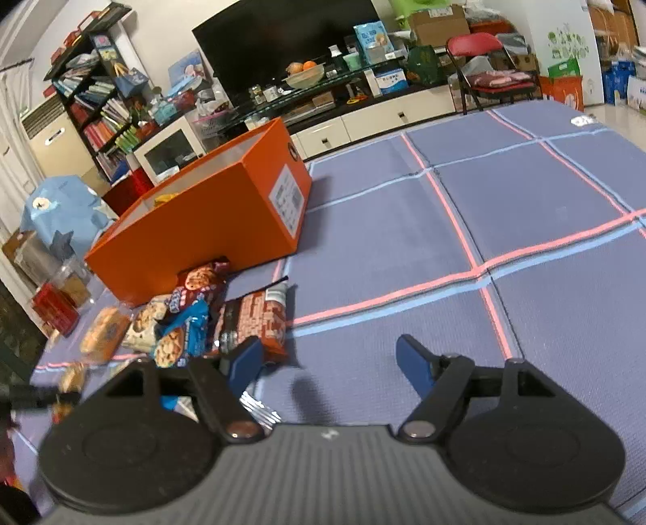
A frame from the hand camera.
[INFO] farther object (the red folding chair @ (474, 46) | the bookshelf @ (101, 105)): bookshelf
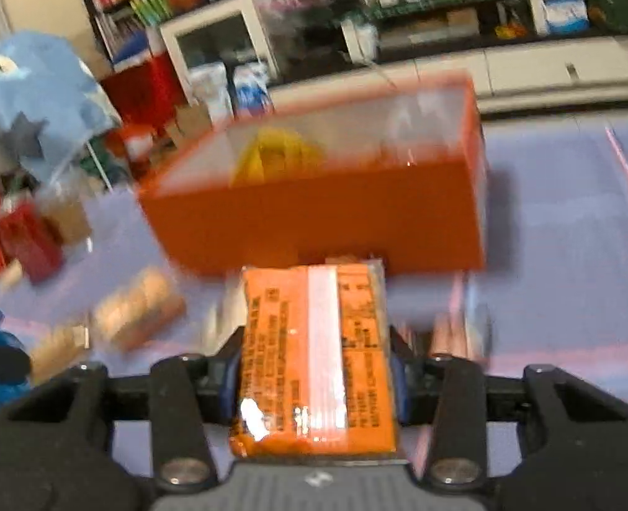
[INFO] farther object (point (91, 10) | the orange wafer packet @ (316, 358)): point (91, 10)
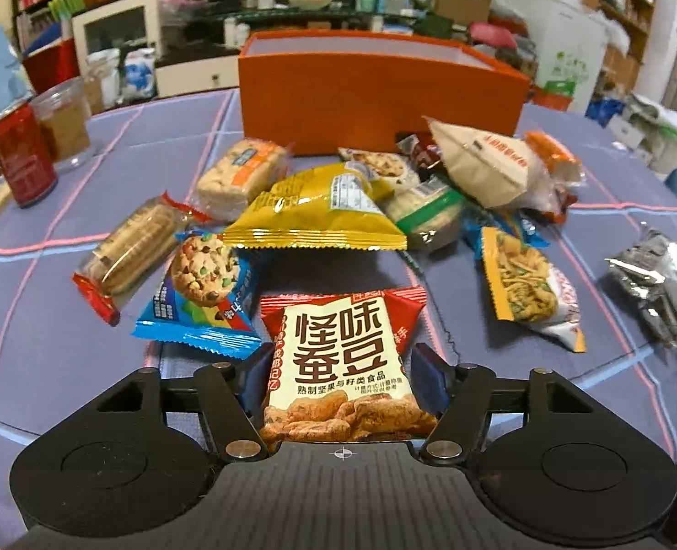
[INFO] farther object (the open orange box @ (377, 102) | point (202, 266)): open orange box @ (377, 102)
